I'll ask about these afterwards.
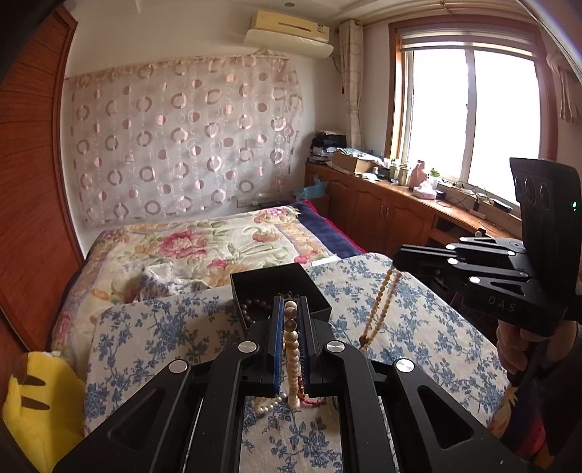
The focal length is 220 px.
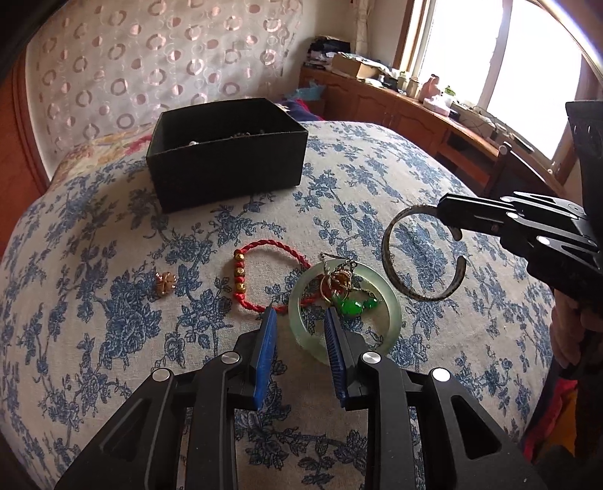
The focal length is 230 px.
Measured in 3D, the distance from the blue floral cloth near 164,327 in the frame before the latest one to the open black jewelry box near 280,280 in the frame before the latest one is 0.23 m.
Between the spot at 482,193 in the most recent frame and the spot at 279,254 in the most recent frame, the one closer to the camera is the spot at 279,254 in the most recent frame.
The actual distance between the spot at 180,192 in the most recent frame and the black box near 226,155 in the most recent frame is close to 0.05 m.
